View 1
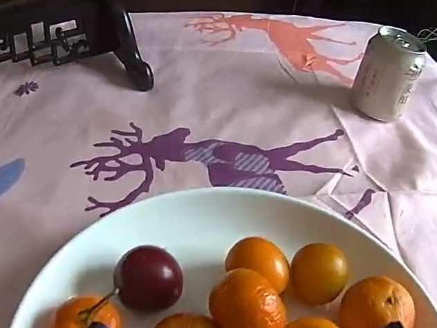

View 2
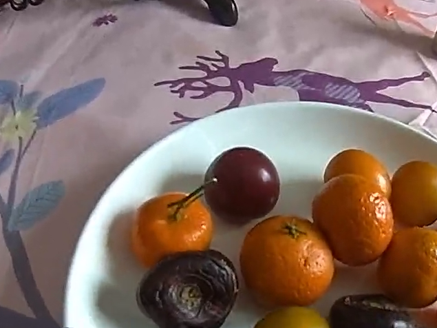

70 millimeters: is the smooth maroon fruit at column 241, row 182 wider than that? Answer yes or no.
no

